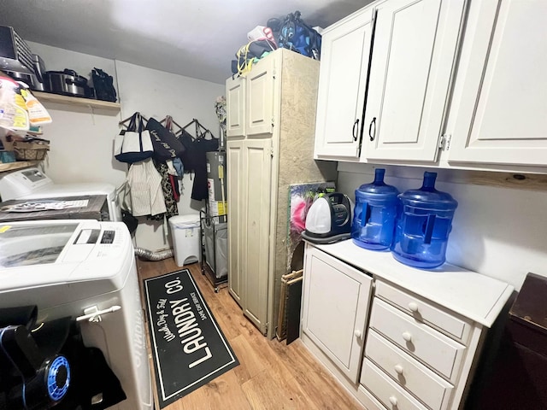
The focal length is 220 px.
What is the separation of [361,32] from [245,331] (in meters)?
2.17

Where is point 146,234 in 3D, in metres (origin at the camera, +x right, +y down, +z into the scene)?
(-1.62, 0.38, 2.83)

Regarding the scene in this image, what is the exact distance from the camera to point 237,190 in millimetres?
1863

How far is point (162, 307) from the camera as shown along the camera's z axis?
79.2 inches

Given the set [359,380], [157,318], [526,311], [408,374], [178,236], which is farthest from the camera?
[178,236]

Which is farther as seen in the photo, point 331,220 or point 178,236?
point 178,236

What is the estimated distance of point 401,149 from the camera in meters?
1.09

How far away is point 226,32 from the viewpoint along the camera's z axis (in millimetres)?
1699

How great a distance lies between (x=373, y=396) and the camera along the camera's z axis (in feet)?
3.96

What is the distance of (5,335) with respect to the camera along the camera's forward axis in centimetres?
46

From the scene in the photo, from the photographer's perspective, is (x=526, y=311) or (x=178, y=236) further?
(x=178, y=236)

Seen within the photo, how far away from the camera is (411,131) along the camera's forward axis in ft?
3.43

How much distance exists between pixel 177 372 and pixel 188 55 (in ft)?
8.64

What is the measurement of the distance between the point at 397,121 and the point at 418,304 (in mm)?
854

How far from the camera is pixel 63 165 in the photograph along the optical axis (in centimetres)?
227

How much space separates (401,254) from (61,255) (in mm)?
1524

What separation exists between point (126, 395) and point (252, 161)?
1357 mm

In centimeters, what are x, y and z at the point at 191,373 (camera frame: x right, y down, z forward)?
(-54, 110, 144)

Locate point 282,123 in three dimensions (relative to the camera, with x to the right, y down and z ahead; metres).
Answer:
(0.06, -0.51, 1.38)

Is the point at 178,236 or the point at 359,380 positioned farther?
the point at 178,236

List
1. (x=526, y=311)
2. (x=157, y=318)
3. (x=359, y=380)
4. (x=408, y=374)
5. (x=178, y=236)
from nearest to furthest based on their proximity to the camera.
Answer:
(x=526, y=311)
(x=408, y=374)
(x=359, y=380)
(x=157, y=318)
(x=178, y=236)

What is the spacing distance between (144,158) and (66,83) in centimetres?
86

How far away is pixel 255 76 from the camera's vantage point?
4.89 feet
